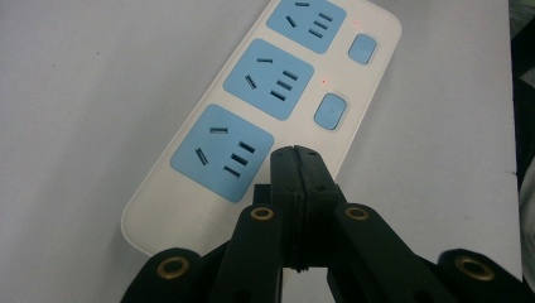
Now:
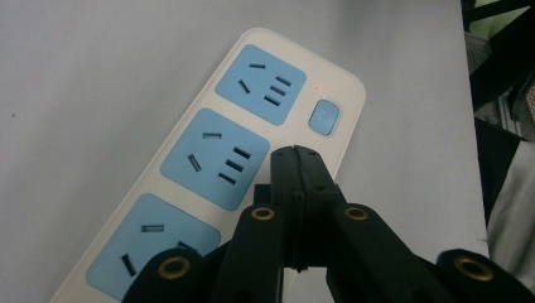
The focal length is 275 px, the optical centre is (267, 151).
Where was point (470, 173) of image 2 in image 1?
[502, 113]
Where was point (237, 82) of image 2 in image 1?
[285, 18]
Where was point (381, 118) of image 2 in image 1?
[415, 60]
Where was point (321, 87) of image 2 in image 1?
[359, 23]
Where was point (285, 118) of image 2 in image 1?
[327, 48]
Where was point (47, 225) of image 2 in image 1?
[129, 139]
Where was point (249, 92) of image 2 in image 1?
[295, 26]
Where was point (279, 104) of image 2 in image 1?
[321, 36]
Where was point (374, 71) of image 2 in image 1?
[409, 17]
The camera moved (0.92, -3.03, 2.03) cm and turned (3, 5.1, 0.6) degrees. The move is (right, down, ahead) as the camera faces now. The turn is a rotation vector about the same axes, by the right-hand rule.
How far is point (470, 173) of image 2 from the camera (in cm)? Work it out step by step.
In image 1: (502, 113)
Lens distortion: small
Corrected for the turn = (502, 113) rotated by (-3, -5.1, -0.6) degrees = (461, 127)
Shift in y = 127 - 173 = -46 px
Pixels from centre = 127 - 151 = -24 px
Depth = (focal length * move down - pixels from centre * move ahead) / shift = (275 * (-3.03) - (-24) * 2.03) / (-46) = (-833.25 - (-48.72)) / (-46) = -784.53 / (-46) = 17.1 cm
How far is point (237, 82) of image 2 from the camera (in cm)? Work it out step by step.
In image 1: (285, 18)
Lens distortion: small
Corrected for the turn = (285, 18) rotated by (-3, -5.1, -0.6) degrees = (259, 35)
Shift in y = 35 - 82 = -47 px
Pixels from centre = 35 - 151 = -116 px
Depth = (focal length * move down - pixels from centre * move ahead) / shift = (275 * (-3.03) - (-116) * 2.03) / (-47) = (-833.25 - (-235.48)) / (-47) = -597.77 / (-47) = 12.7 cm
